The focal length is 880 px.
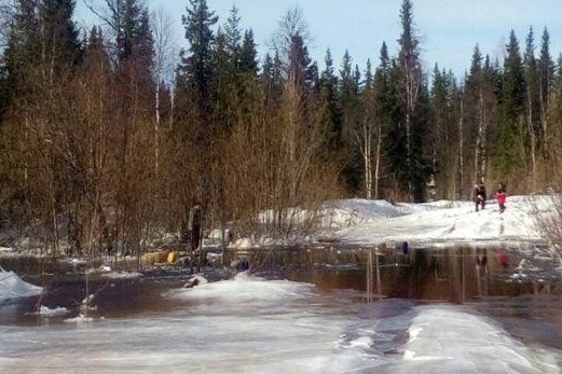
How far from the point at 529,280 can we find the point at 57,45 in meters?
32.5

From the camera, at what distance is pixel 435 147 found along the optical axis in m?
78.4

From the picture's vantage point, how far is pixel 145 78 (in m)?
36.1

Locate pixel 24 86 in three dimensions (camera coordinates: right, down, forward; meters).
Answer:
(-10.80, -4.22, 36.90)

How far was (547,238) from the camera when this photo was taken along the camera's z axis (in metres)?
23.1

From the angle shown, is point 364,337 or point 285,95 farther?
point 285,95

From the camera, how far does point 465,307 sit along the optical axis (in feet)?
50.5

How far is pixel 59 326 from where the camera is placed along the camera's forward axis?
13.3 m

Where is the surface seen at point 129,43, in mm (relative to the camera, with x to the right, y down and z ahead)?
(-10107, -9602, 58692)

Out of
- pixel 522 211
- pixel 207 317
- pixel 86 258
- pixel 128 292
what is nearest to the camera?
pixel 207 317

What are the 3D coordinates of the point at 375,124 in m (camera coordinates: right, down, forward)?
(7.30, -4.81, 67.62)

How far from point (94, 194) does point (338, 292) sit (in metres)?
10.2

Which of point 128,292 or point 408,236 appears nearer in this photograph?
point 128,292

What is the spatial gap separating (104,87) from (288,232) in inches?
434

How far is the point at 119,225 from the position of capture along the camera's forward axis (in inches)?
997

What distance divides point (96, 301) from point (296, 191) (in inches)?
746

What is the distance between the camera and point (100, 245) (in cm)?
2557

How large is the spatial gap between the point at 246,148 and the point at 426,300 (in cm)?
1769

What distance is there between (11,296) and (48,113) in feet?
35.7

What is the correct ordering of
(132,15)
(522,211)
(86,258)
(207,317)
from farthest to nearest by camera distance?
(132,15) > (522,211) > (86,258) > (207,317)

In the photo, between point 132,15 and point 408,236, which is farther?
point 132,15

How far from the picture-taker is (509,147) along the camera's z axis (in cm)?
7764

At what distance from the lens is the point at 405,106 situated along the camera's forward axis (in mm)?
72617
